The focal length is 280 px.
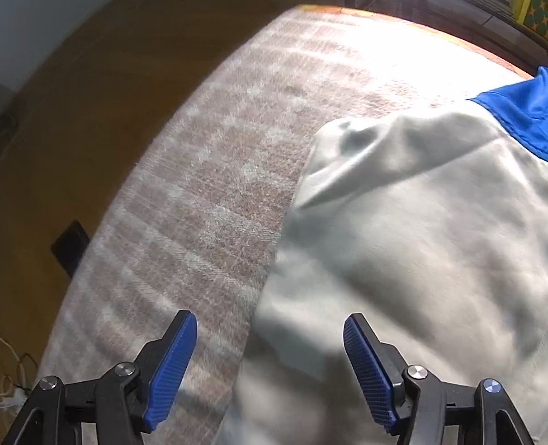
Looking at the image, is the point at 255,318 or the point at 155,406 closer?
the point at 155,406

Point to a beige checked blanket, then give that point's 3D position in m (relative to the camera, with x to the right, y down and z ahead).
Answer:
[219, 180], at (-0.042, -0.032, 0.207)

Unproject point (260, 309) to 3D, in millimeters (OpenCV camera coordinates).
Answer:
(-7, 47, 145)

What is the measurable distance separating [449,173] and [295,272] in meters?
0.113

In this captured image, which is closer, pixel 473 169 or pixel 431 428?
pixel 431 428

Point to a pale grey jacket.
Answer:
[422, 244]

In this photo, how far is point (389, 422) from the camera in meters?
0.059

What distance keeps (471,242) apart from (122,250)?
25.4cm

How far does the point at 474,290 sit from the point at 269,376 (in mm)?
124

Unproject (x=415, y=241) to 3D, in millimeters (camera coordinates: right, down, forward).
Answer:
(77, 9, 136)

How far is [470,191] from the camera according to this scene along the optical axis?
0.136 meters

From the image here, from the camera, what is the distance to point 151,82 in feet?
2.460

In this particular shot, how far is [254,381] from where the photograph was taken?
0.451 ft

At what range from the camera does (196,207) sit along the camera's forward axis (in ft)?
0.668

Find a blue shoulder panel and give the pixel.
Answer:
[545,122]

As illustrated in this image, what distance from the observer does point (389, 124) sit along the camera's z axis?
159 millimetres

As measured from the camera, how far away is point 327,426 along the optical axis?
11.3 centimetres

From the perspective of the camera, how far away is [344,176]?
0.515 feet

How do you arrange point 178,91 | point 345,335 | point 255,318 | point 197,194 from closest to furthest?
point 345,335 → point 255,318 → point 197,194 → point 178,91

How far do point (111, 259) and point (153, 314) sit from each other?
0.070m
